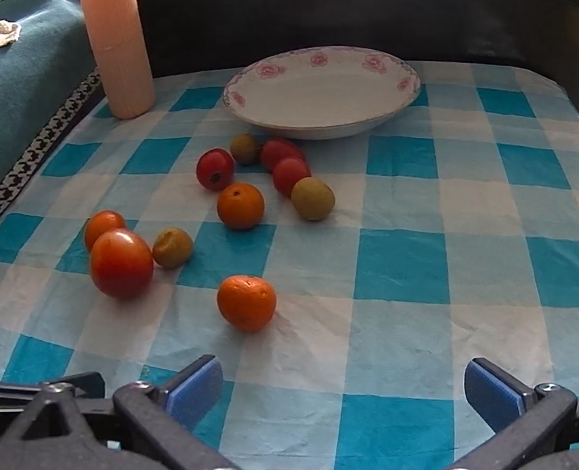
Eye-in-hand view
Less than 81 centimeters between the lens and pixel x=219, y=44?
yes
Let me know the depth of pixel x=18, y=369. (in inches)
8.5 inches
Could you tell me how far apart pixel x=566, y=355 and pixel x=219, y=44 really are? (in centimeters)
49.4 centimeters
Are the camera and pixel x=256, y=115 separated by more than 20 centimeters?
yes
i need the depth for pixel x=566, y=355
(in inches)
6.8 inches
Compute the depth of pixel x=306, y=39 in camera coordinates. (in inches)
17.6 inches
